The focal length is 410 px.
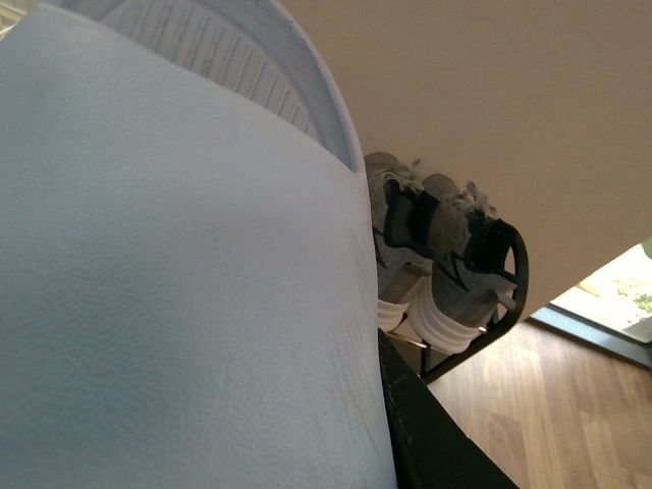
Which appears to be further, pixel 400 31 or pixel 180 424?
pixel 400 31

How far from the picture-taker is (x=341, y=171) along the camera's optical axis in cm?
8.8

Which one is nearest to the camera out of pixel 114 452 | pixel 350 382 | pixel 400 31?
pixel 114 452

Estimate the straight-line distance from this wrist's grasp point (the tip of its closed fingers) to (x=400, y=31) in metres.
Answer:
0.367

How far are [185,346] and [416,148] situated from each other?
1.445 ft

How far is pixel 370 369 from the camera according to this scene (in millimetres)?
73

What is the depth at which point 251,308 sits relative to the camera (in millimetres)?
66

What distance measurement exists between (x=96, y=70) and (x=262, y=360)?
0.187ft

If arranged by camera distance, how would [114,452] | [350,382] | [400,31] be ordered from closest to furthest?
1. [114,452]
2. [350,382]
3. [400,31]

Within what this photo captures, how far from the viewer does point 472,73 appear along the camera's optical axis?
39.7cm

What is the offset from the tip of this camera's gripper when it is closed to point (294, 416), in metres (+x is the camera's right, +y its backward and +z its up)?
(-0.013, 0.038, -0.003)

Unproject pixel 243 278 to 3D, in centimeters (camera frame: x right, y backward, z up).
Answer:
(-1.3, -6.7, -0.5)

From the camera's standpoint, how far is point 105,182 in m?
0.065

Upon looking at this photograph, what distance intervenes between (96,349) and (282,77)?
3.02 inches

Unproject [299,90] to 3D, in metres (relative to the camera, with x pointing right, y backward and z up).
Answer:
(-0.007, -0.102, 0.040)

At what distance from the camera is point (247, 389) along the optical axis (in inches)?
2.39

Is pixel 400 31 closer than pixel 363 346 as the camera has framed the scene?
No

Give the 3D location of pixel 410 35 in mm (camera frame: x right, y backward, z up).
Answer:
(79, -382, 203)

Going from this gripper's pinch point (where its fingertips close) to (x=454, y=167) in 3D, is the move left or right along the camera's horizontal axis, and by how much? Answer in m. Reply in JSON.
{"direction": "right", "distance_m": 0.142}

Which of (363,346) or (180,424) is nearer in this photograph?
(180,424)

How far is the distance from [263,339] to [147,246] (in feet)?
0.077

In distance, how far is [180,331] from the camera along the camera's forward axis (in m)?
0.060

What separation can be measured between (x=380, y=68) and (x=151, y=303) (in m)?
0.405

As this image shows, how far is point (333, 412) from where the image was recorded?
0.065m

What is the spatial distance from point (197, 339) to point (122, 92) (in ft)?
0.144

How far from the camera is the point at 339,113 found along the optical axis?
9.6 cm

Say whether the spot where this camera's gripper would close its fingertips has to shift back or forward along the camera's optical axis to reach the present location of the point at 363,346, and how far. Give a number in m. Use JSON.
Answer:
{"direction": "back", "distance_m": 0.024}
